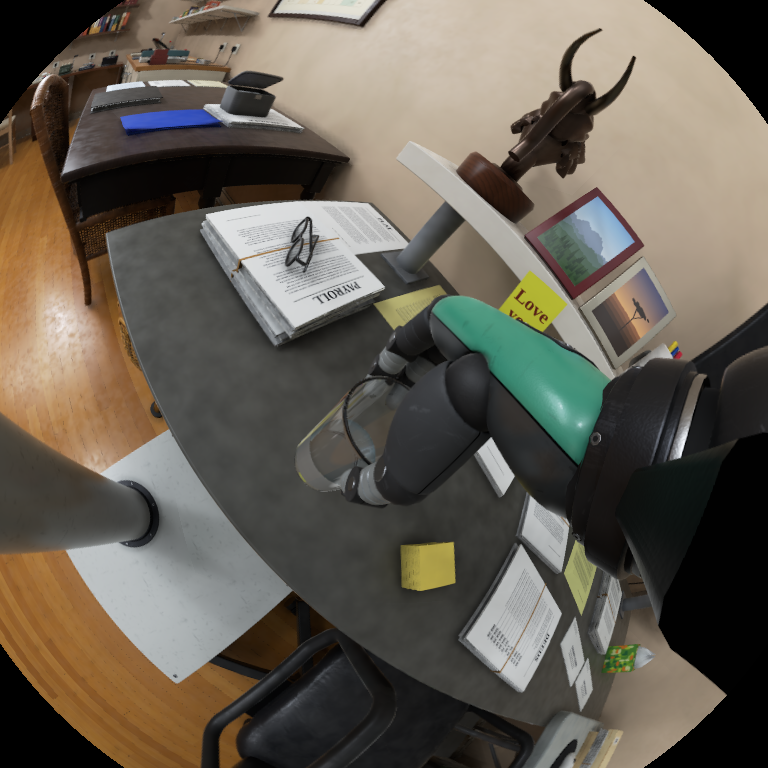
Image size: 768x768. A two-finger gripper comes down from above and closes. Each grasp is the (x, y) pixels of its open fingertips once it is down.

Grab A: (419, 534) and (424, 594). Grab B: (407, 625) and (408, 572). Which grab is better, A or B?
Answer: A

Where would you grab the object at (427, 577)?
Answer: [[415, 592], [430, 536]]

